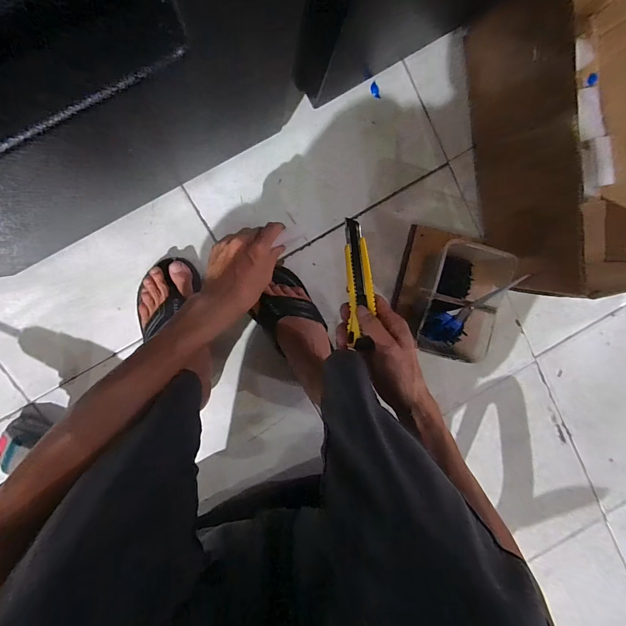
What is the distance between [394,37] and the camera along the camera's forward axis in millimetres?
466

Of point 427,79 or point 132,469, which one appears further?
point 427,79

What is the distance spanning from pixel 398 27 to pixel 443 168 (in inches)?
8.60

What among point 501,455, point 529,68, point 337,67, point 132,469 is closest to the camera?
point 132,469

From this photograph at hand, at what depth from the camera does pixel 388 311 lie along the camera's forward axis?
392 mm

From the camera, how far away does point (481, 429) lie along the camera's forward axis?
0.643 meters

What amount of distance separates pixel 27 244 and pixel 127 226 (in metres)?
0.131

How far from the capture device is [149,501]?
25.2cm

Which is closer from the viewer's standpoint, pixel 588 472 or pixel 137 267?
pixel 137 267

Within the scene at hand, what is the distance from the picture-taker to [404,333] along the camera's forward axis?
37.6 centimetres

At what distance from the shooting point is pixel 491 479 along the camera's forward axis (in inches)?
25.74

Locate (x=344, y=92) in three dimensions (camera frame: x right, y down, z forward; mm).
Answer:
(48, -345, 479)

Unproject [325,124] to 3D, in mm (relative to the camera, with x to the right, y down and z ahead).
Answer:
(18, -299, 485)

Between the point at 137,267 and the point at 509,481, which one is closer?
the point at 137,267

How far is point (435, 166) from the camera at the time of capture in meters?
0.531

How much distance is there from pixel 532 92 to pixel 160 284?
1.890 ft

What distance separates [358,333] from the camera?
397 mm

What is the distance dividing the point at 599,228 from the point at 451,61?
38.3cm

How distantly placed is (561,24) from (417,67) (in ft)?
0.600

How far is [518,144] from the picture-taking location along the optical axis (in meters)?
0.461

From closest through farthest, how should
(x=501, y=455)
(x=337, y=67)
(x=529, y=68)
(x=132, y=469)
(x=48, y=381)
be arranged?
1. (x=132, y=469)
2. (x=529, y=68)
3. (x=337, y=67)
4. (x=48, y=381)
5. (x=501, y=455)

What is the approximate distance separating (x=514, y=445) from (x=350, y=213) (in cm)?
53.9

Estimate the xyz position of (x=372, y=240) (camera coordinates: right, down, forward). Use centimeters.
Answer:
(9.8, -12.7, 54.9)
